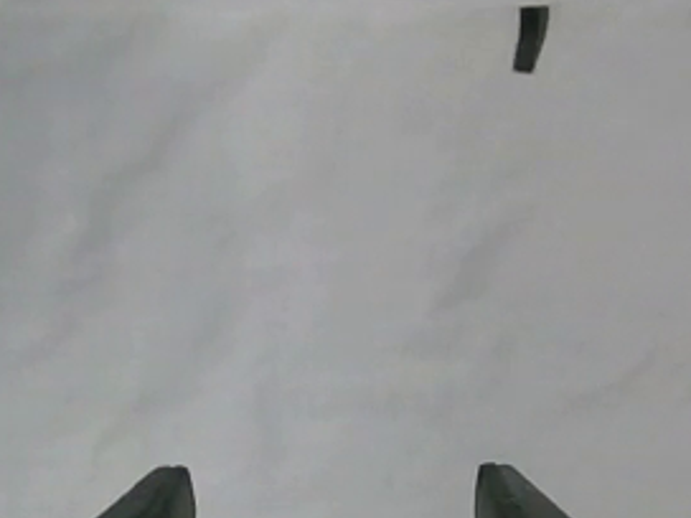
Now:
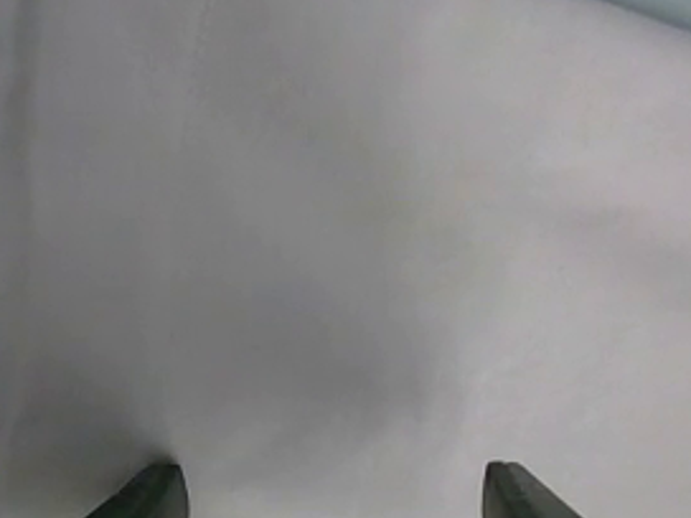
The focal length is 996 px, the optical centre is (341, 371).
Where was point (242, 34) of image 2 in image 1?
out of view
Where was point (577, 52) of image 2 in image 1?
out of view
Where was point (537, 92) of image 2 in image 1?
out of view
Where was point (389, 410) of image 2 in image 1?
out of view
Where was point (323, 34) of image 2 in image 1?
out of view
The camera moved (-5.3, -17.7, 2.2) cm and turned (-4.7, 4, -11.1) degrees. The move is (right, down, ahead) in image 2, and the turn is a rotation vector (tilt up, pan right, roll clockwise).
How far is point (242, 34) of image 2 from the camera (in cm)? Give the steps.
Same point in image 1: out of view, so can't triangulate
Depth by eye: about 12.6 cm
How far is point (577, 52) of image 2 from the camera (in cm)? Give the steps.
Same point in image 1: out of view, so can't triangulate
Depth by eye: about 14.5 cm
